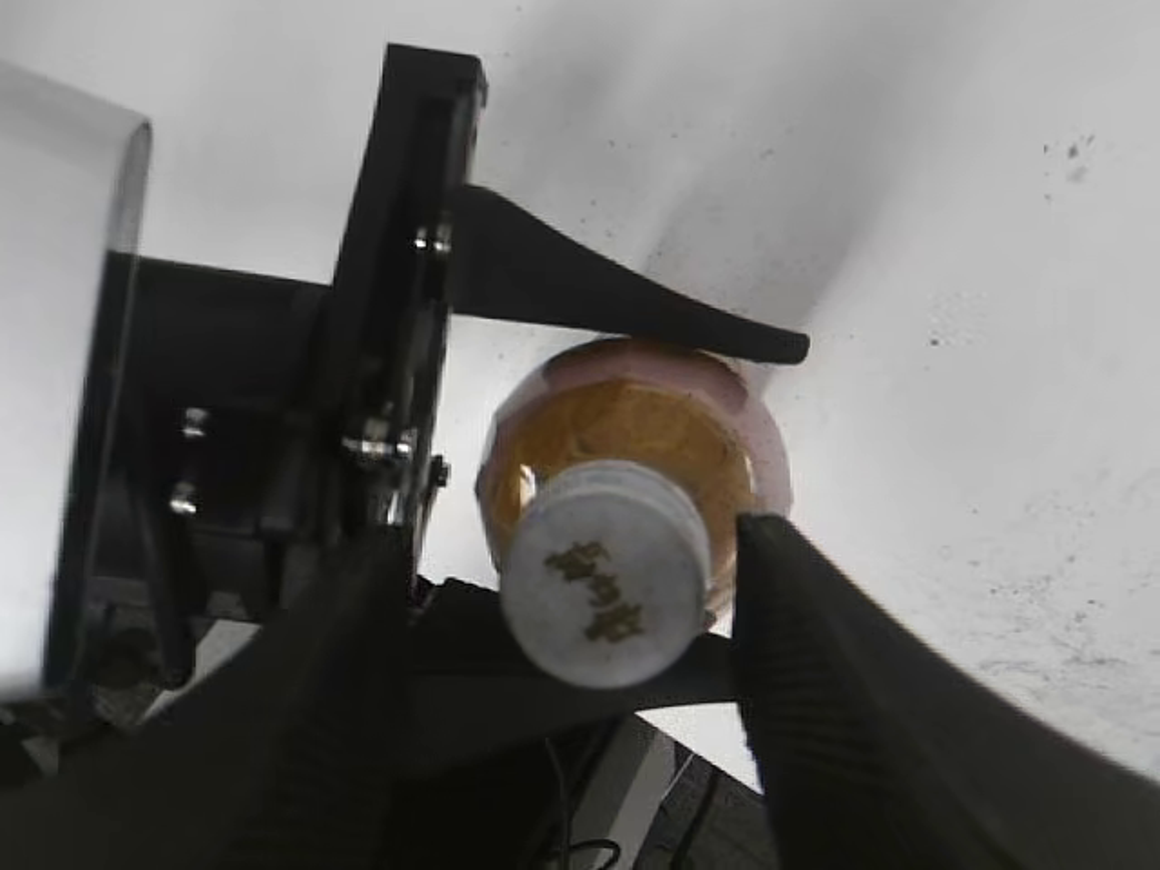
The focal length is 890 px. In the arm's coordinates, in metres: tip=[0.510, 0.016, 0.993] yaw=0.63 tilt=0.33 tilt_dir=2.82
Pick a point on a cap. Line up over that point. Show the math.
Cap: at (604, 571)
Spot straight below the gripper: (579, 581)
Offset right in the picture ≈ 0.003 m
Offset up in the picture ≈ 0.001 m
Picture right, in the arm's axes = (cos(yaw), sin(yaw)) = (cos(0.63), sin(0.63)) = (0.808, 0.589)
Picture up, in the arm's axes = (-sin(yaw), cos(yaw)) = (-0.589, 0.808)
Move = offset right * picture right + offset up * picture up = 0.003 * (0.808, 0.589) + 0.001 * (-0.589, 0.808) = (0.002, 0.003) m
Goal = tip + move = (0.510, 0.016) + (0.002, 0.003) = (0.512, 0.019) m
Distance to move = sqrt(0.002^2 + 0.003^2) = 0.004 m
Lined up before the move (within 0.02 m)? 0.004 < 0.02, so yes
